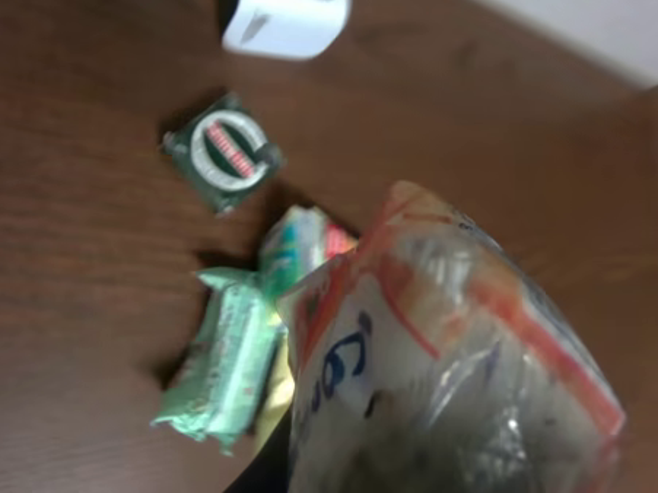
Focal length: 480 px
If a marble started at the packet located at column 223, row 155 and rolled straight toward the left edge of the photo, would it cross the photo's centre line?
A: no B: yes
A
If this photo were flipped left to right, which half would the packet located at column 223, row 155 appear in, right or left?
A: left B: right
B
